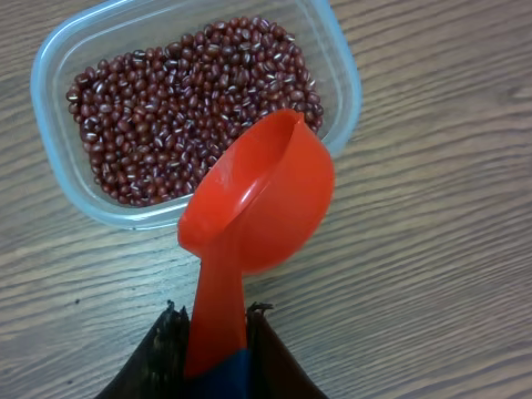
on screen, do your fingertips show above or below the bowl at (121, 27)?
below
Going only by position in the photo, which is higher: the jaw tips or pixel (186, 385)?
the jaw tips
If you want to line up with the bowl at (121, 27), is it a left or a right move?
left
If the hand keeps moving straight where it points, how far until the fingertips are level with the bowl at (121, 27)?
0.138 m
